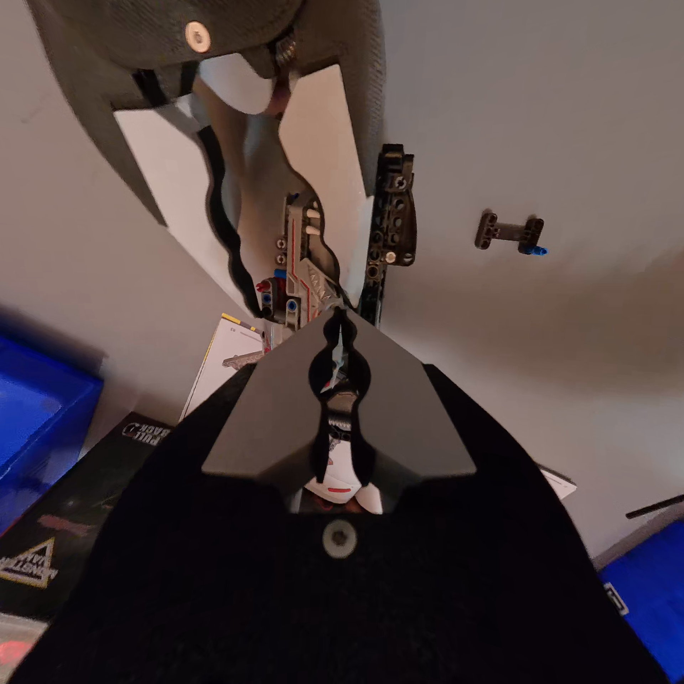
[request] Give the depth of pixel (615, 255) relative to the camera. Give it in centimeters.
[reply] approx. 20.9 cm
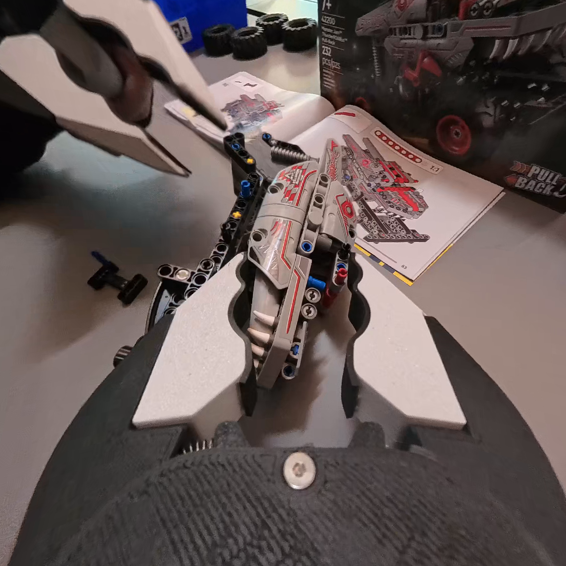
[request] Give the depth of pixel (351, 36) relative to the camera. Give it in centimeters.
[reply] approx. 23.8 cm
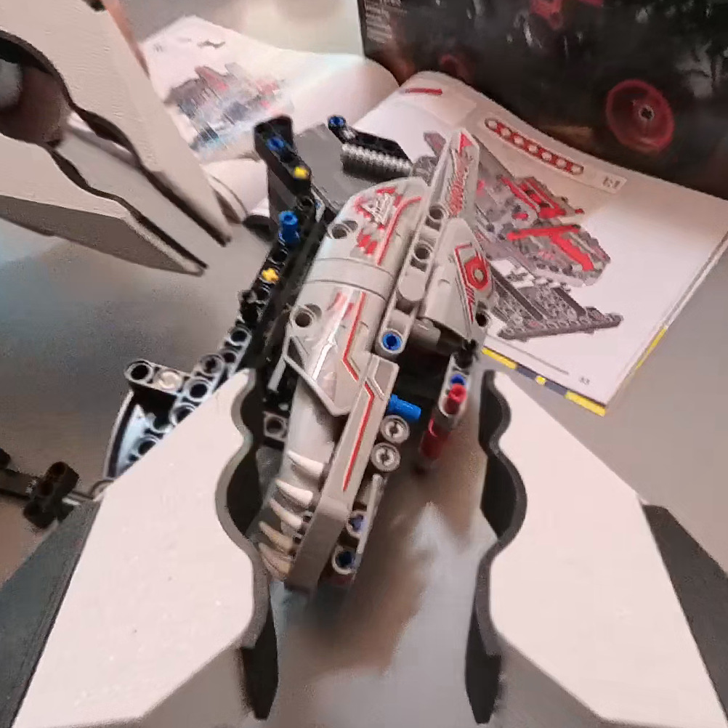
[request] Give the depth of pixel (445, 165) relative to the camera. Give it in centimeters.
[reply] approx. 19.6 cm
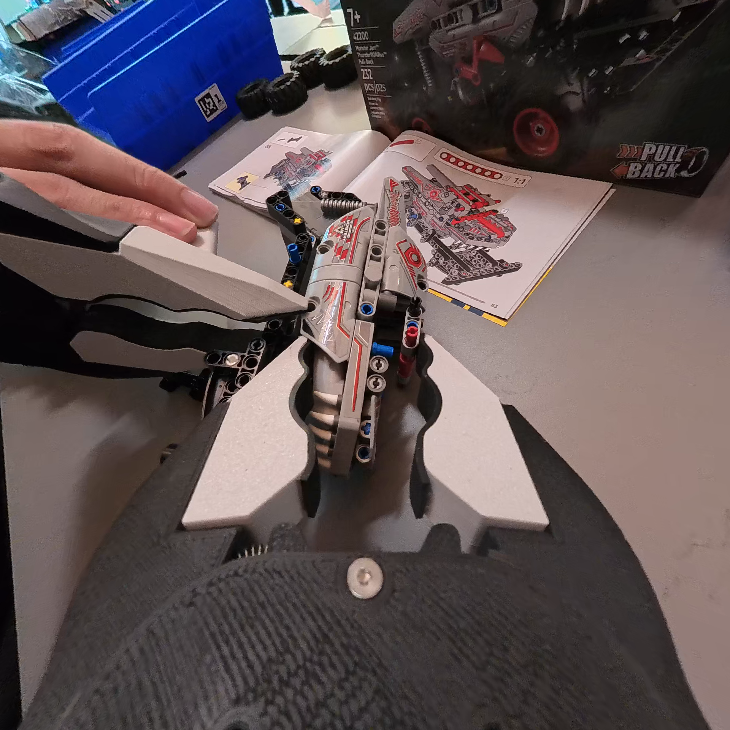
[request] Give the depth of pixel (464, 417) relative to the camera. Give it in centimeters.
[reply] approx. 8.7 cm
